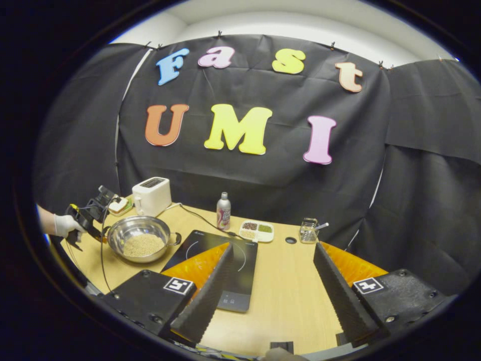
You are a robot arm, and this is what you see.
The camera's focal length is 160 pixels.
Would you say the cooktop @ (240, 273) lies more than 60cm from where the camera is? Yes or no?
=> No
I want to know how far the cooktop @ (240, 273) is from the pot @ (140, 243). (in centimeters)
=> Around 40.1cm
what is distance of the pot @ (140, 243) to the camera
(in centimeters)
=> Around 49.5cm
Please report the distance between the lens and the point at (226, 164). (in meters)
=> Around 0.902m
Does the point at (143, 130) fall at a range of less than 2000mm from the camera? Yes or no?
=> Yes
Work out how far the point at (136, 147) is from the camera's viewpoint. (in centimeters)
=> Around 98.7cm
